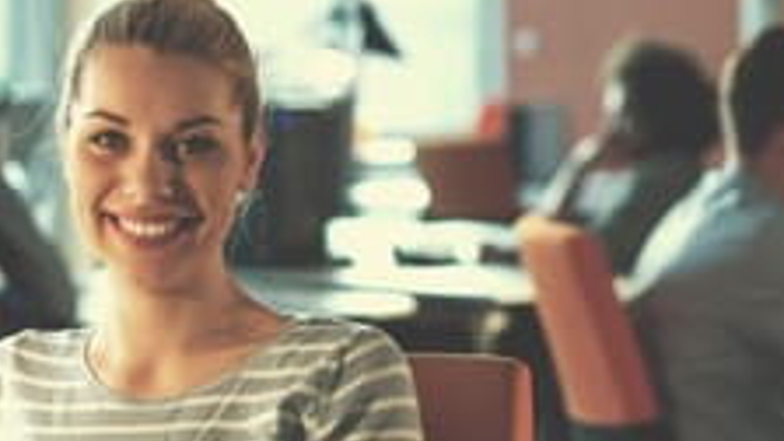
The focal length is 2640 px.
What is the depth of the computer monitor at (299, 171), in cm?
576.6
